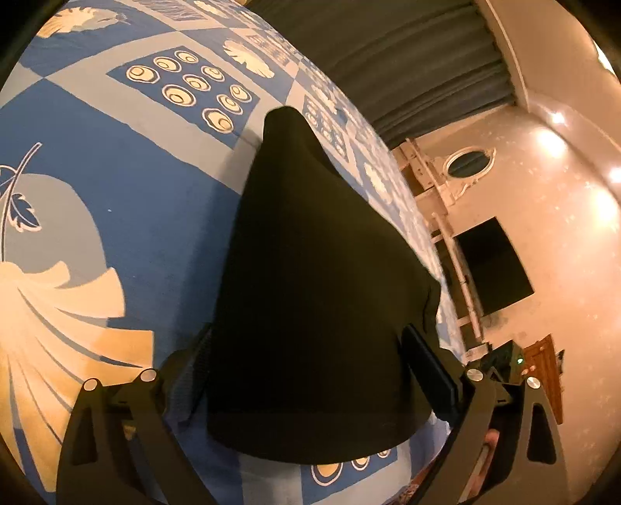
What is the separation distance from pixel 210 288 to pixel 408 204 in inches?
40.26

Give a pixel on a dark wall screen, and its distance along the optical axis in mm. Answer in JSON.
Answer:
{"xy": [493, 268], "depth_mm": 1599}

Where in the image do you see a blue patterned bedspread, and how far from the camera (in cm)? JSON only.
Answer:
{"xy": [117, 175], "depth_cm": 9.1}

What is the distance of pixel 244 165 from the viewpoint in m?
0.185

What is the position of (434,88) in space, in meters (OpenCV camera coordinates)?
(1.581, -2.234, 2.175)

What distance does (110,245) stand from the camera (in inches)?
3.16

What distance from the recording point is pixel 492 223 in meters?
1.792

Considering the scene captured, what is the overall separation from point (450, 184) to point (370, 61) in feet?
5.849

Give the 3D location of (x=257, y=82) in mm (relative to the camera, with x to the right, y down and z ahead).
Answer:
(-86, -285, 293)

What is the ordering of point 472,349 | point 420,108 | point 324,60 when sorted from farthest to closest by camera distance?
1. point 420,108
2. point 324,60
3. point 472,349

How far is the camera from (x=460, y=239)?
6.465 ft

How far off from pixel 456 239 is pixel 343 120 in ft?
6.168

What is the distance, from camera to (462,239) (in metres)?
1.955

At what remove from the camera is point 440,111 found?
2.442 meters

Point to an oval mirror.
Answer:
[470, 163]

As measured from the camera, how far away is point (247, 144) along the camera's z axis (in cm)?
20.2

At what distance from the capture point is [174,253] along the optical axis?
0.108 meters

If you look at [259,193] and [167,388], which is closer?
[167,388]

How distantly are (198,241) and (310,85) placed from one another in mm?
700

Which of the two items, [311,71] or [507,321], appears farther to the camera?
[507,321]
